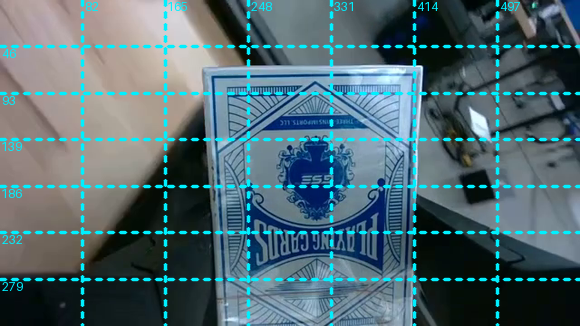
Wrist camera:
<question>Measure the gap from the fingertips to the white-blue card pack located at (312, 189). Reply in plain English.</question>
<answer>The gap is 25mm.</answer>
